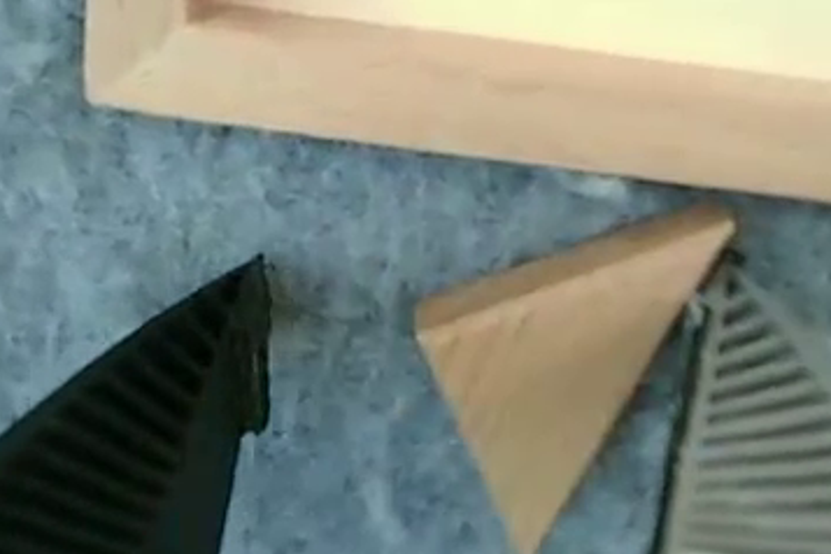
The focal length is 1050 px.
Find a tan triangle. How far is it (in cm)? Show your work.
Location: (538, 350)
Opposite edges: (464, 286), (632, 390)
Apparent size = sqrt((632 - 464)^2 + (390 - 286)^2) = 198 px
Real size ≈ 2.2 cm
Distance from the camera = focal length * real size / apparent size = 1050 * 2.2 / 198 = 11.7 cm
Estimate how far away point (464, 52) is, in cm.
10.1
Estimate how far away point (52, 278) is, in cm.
12.2
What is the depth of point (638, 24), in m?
0.102
